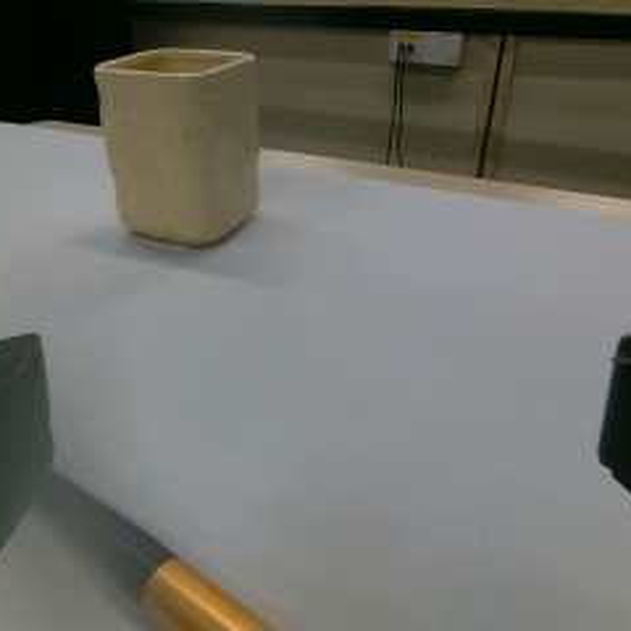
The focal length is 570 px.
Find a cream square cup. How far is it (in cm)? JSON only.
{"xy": [177, 93], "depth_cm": 31.7}
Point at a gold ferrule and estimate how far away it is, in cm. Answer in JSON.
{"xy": [185, 600], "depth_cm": 15.6}
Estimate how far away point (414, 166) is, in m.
1.549
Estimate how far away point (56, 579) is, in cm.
17.9
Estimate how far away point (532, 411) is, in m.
0.239
